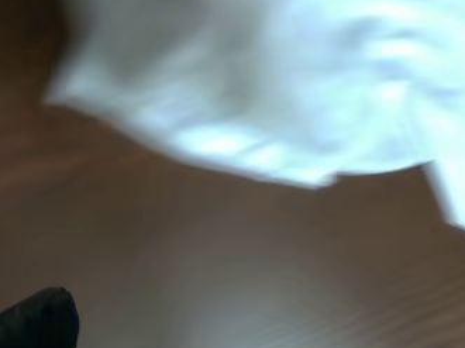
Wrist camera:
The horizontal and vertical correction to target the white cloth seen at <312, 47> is 11 millimetres right and 2 millimetres up.
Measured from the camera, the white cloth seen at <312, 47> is 290 millimetres away.
